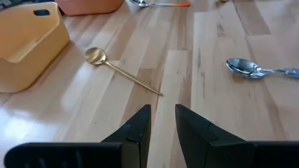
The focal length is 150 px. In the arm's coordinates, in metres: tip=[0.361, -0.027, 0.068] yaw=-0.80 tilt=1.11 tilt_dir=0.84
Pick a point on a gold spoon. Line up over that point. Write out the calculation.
Gold spoon: at (122, 73)
Going straight down, the gripper lands at: (171, 151)
Gap right in the image: about -0.070 m
Gap up in the image: about 0.133 m
Image right, in the arm's axes = (cos(yaw), sin(yaw)) = (cos(-0.80), sin(-0.80)) = (0.697, -0.717)
Image up, in the arm's axes = (-sin(yaw), cos(yaw)) = (0.717, 0.697)
Move = gap right * image right + gap up * image up = -0.070 * (0.697, -0.717) + 0.133 * (0.717, 0.697) = (0.047, 0.143) m
Goal = tip + move = (0.361, -0.027) + (0.047, 0.143) = (0.408, 0.116) m
Distance to move = sqrt(0.047^2 + 0.143^2) = 0.151 m
Lined up already (within 0.02 m)? 0.151 >= 0.02, so no
